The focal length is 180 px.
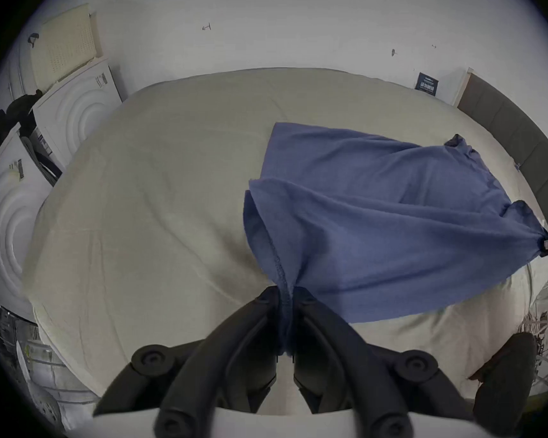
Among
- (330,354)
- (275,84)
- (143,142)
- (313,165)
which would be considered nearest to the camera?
(330,354)

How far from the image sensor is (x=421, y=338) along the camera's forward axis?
12.6cm

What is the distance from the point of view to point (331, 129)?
0.867ft

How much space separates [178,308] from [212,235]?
9.0cm

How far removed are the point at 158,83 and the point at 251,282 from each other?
1186 millimetres

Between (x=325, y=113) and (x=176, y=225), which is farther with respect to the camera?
(x=325, y=113)

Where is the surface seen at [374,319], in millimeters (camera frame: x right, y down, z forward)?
(97, 101, 142)

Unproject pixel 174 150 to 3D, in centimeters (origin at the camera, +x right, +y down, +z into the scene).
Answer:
(-18.6, -12.3, 28.9)

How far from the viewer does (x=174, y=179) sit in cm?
24.9

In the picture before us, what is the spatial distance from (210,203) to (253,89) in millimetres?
442

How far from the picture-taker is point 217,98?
0.422m

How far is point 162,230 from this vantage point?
20.6 cm

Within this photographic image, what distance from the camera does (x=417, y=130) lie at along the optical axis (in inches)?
13.36

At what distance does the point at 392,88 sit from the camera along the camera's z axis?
571 millimetres

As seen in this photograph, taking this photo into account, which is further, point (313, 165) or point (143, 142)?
point (143, 142)

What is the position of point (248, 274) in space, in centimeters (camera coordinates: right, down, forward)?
(-2.7, 5.6, 17.7)

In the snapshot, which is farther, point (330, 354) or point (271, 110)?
point (271, 110)

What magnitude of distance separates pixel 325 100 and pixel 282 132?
0.791 feet

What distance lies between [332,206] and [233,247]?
11.7 centimetres

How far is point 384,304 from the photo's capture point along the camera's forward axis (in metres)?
0.144

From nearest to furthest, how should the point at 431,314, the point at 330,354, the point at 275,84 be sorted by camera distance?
the point at 330,354, the point at 431,314, the point at 275,84

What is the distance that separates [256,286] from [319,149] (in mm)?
205

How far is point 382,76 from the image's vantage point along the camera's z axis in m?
0.676
